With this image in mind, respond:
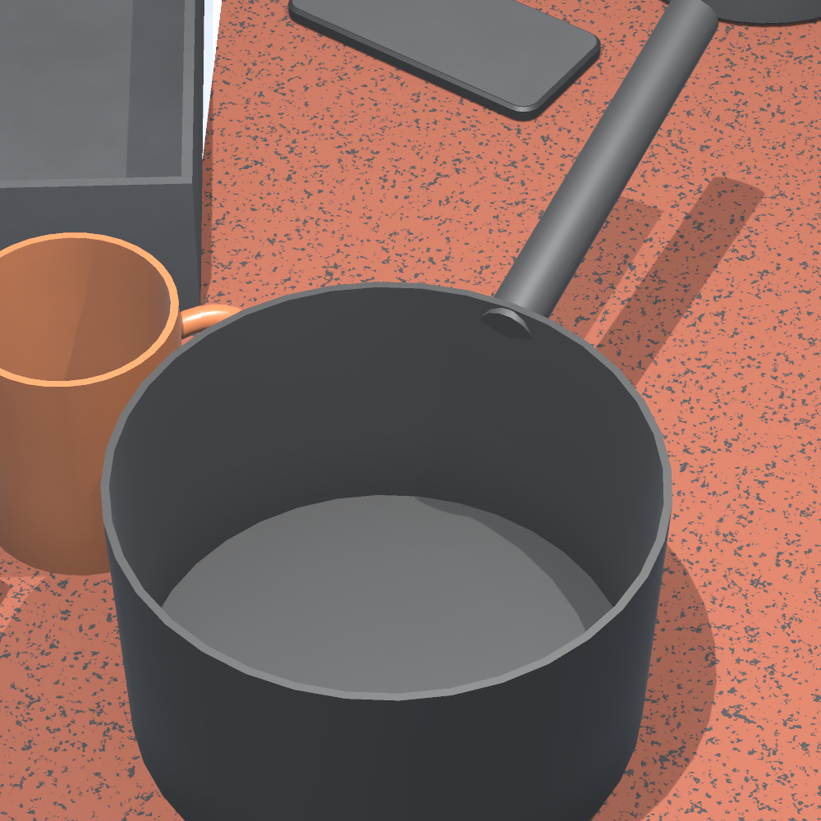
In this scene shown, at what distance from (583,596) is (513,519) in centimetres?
4.7

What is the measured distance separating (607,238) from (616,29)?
0.15m

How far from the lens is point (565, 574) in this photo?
3.744 ft

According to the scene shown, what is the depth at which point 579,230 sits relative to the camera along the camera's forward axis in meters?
1.11

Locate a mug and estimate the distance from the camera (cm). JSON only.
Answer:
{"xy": [70, 425], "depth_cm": 108.5}

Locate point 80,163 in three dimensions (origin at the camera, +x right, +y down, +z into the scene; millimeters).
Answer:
(-148, -110, 1311)

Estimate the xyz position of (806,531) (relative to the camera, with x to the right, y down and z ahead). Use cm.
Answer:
(15.7, 4.8, 116.3)

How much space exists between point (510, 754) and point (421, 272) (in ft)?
1.07

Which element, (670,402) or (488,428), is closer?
(488,428)

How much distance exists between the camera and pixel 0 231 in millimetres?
1208

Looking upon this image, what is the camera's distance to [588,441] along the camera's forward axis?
1097 millimetres

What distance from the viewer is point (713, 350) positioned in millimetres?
1235

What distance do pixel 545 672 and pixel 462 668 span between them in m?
0.14

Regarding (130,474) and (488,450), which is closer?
(130,474)

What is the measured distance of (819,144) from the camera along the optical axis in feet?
4.36

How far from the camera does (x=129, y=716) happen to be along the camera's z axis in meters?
1.10

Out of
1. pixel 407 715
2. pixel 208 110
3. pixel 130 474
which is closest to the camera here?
pixel 407 715

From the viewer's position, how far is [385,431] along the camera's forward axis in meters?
1.15
